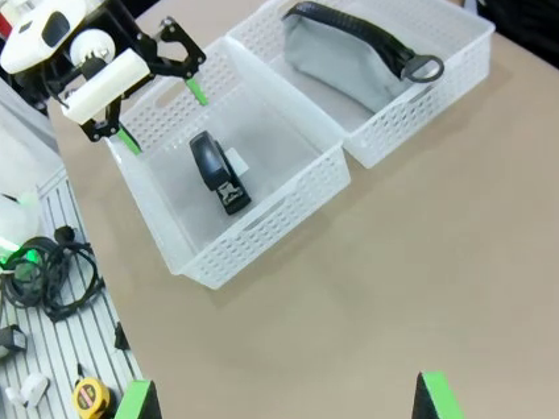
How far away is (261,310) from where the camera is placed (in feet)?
1.577

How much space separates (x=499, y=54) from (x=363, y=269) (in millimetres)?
322

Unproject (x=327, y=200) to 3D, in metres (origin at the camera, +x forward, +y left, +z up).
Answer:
(0.517, -0.052, 0.010)

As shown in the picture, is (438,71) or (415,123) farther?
(415,123)

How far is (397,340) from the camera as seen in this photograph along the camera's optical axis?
1.347 ft

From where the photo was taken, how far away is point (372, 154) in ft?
1.641

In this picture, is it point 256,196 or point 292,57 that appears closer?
point 256,196

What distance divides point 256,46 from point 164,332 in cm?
40.7

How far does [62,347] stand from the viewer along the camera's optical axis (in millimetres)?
749

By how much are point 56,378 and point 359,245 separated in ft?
1.896

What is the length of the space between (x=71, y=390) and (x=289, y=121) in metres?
0.541

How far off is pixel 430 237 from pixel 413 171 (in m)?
0.081

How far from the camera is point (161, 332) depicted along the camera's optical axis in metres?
0.516

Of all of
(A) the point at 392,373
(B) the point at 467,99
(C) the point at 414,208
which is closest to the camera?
(A) the point at 392,373

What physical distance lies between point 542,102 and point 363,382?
36.1 cm

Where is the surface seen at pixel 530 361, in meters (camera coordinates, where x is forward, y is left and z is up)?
(0.353, -0.213, -0.125)

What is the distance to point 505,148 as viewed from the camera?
465 millimetres

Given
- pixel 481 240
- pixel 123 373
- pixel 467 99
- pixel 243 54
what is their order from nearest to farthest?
pixel 481 240 < pixel 467 99 < pixel 243 54 < pixel 123 373

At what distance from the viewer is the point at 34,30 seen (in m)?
0.349

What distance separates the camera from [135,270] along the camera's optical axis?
58.0 centimetres

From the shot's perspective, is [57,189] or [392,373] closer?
[392,373]

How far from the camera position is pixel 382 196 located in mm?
493

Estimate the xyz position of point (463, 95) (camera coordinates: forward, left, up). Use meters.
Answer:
(0.519, -0.211, 0.135)
